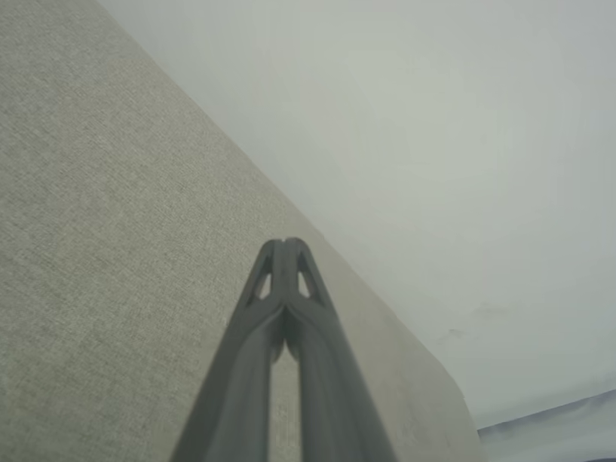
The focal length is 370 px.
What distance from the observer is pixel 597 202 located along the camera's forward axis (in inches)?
27.15

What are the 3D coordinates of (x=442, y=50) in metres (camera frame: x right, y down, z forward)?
(0.194, -0.261, 0.527)

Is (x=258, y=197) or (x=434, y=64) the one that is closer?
(x=258, y=197)

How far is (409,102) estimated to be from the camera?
22.50 inches

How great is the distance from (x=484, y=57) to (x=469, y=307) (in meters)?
0.551

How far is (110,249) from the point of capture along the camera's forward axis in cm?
20.4

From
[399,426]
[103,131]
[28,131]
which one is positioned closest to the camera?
[28,131]

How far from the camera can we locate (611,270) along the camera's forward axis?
79.5cm

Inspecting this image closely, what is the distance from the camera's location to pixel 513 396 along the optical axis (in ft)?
3.605

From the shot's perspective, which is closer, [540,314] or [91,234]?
[91,234]

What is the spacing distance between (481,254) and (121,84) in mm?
707

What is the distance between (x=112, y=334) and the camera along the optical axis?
0.597 ft

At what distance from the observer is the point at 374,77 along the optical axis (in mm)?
549

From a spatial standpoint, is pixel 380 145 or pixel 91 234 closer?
pixel 91 234

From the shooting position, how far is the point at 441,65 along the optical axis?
0.541 m

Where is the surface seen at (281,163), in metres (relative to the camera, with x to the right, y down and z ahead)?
(-0.046, -0.117, 0.634)

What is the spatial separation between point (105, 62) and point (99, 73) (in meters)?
0.021

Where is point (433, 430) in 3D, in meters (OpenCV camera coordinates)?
(0.151, 0.241, 0.449)

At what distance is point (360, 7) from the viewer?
0.494 m

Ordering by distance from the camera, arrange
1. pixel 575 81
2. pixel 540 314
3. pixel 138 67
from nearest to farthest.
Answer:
pixel 138 67, pixel 575 81, pixel 540 314

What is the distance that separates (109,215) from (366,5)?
45.2cm

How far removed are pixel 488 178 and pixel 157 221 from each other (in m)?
0.593

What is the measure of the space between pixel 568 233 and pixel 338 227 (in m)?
0.456
